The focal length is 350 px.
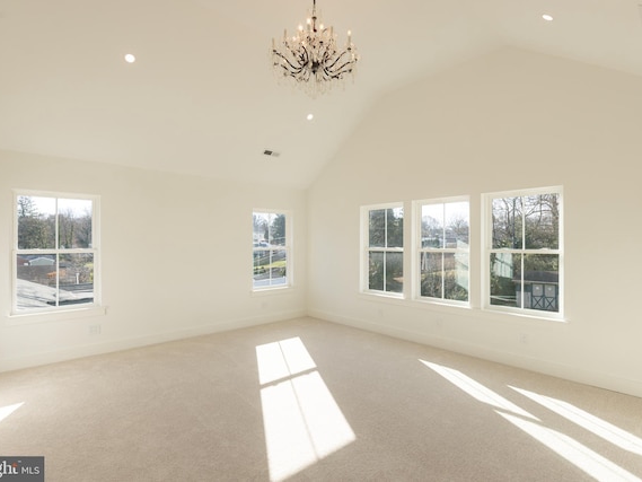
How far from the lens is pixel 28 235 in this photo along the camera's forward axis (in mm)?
4235

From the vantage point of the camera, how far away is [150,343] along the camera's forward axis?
198 inches

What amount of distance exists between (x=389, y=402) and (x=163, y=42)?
13.5 feet

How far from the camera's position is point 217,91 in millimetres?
4278

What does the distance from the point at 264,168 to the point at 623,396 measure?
5.35 m

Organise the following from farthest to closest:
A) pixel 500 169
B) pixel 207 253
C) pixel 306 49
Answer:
1. pixel 207 253
2. pixel 500 169
3. pixel 306 49

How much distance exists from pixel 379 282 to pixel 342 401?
9.16 ft

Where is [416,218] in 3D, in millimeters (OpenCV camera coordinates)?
(1436, -337, 5233)

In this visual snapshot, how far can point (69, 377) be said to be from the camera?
3.83m

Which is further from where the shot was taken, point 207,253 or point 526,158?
point 207,253

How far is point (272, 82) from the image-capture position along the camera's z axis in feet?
14.6

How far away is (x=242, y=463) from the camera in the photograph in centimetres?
234

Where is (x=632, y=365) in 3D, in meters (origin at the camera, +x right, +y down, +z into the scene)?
(2.99, 1.19, 3.32)

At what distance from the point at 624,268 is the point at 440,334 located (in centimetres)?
219

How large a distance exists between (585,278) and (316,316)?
432cm

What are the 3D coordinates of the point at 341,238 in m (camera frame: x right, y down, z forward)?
(0.36, -0.04, 6.22)

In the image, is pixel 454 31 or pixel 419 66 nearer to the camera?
pixel 454 31

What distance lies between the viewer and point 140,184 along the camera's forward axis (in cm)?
496

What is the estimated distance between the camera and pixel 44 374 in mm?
3939

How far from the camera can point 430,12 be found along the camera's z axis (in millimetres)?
3413

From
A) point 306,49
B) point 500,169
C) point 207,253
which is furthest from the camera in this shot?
point 207,253

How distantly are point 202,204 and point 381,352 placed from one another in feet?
11.4

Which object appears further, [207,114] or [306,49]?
[207,114]
